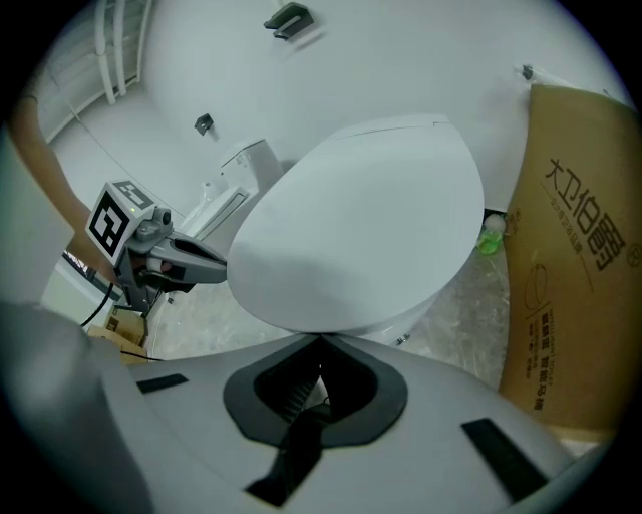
pixel <317, 139> behind pixel <279, 351> (depth) - 62.4cm.
pixel <295, 132> ↔ pixel <317, 139> distance - 15.1cm.
pixel <203, 181> / pixel <208, 266> distance - 225.2cm.
pixel <261, 331> distance from lens - 64.6cm.
distance from camera to pixel <208, 266> - 16.2cm.
farther of pixel <295, 132> and pixel <203, 181> - Pixel <203, 181>.
depth to pixel <198, 293> - 108.4cm.
